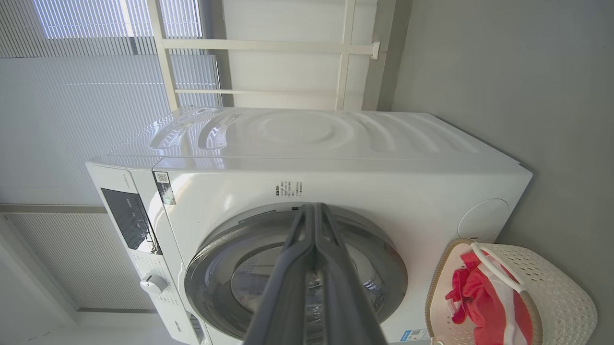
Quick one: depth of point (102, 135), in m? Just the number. 1.102
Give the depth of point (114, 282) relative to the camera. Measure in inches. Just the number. 61.0
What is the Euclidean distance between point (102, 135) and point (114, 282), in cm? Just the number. 109.5
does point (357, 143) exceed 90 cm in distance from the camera No
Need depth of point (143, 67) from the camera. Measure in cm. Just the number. 97.6
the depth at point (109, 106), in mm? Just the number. 1041
